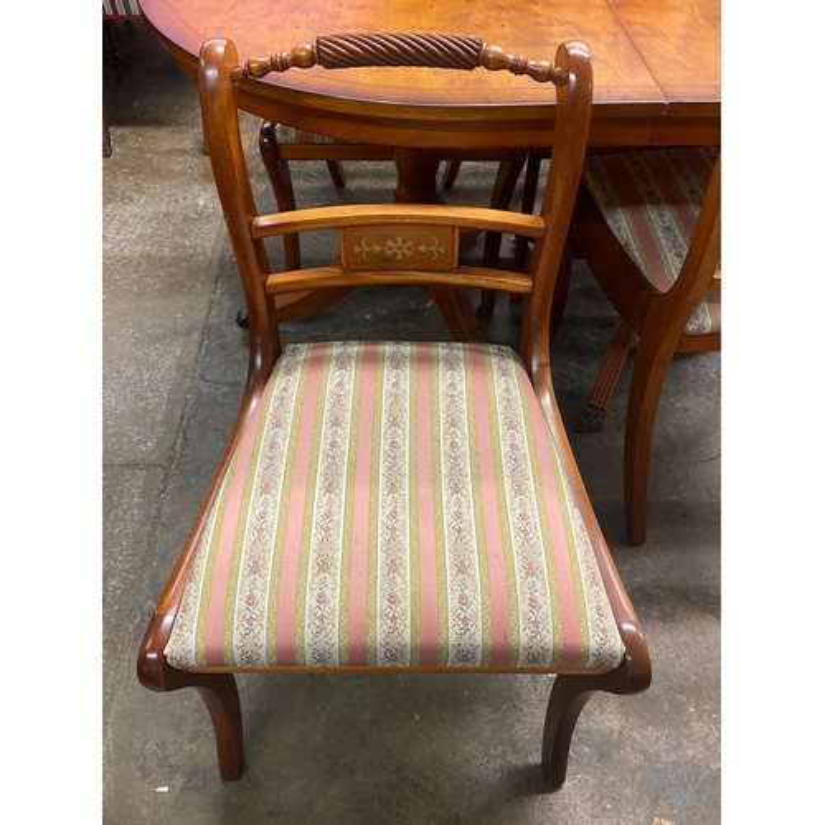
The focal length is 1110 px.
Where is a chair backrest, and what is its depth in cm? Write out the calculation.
Location: (400, 221)
Edges: (218, 185), (575, 188)
Size in pixels = √((575 - 218)² + (188 - 185)²) = 357 px
Real size ≈ 43.0 cm
Distance from the camera = focal length · real size / size in pixels = 1110 · 43.0 / 357 = 133.7 cm
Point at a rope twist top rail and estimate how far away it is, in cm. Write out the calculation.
Location: (405, 56)
Edges: (249, 60), (566, 73)
Size in pixels = √((566 - 249)² + (73 - 60)²) = 317 px
Real size ≈ 35.2 cm
Distance from the camera = focal length · real size / size in pixels = 1110 · 35.2 / 317 = 123.3 cm
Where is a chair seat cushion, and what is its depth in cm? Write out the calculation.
Location: (396, 523)
Edges: (205, 527), (581, 520)
Size in pixels = √((581 - 205)² + (527 - 520)²) = 376 px
Real size ≈ 42.1 cm
Distance from the camera = focal length · real size / size in pixels = 1110 · 42.1 / 376 = 124.3 cm
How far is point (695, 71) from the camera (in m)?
1.554
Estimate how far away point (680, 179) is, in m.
1.766
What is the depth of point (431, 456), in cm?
132.8
